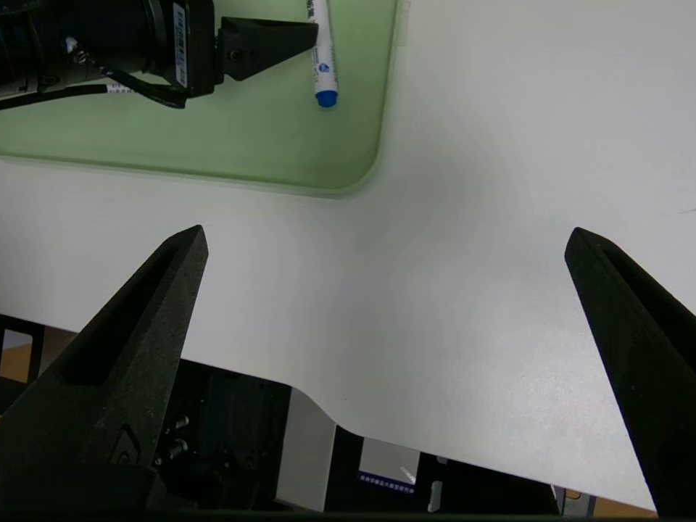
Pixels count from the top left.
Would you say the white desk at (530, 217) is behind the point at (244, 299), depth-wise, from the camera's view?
no
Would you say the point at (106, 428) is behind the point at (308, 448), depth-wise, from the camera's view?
no
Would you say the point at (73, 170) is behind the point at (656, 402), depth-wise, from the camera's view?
yes
